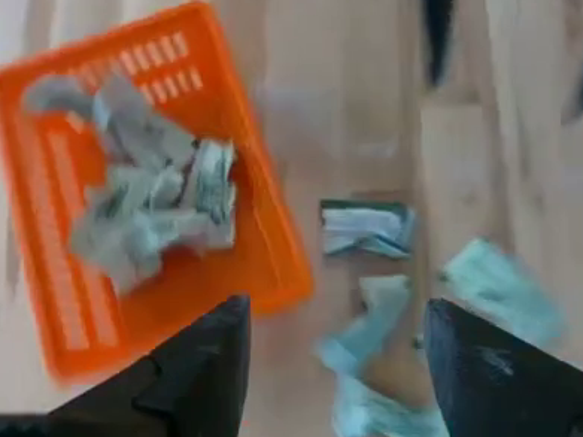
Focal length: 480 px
How far is the basket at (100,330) from the end effector fingertips?
15.3 cm
